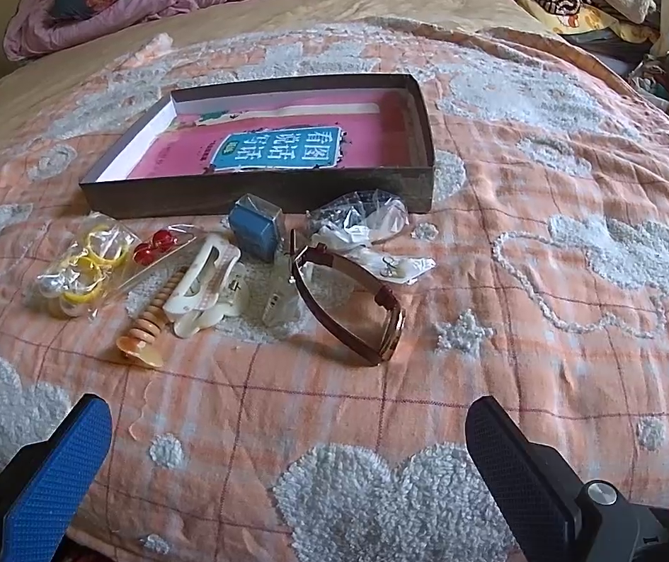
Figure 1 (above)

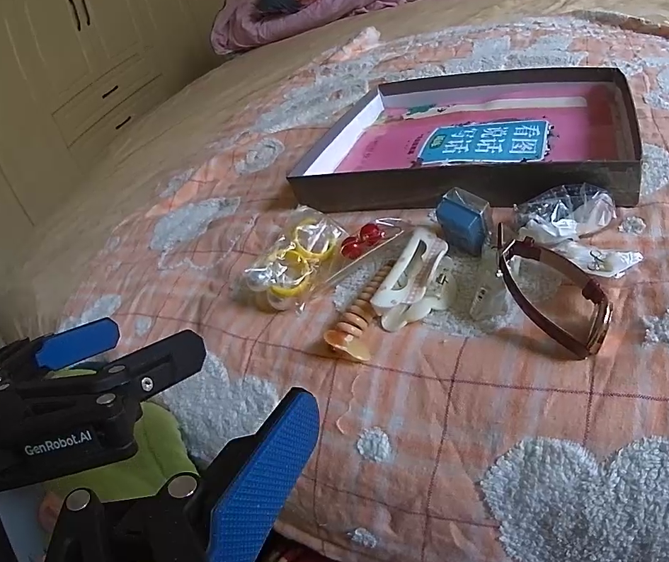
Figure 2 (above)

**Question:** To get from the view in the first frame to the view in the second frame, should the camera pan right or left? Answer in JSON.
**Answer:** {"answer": "left"}

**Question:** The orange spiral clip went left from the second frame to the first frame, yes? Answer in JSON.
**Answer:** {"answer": "yes"}

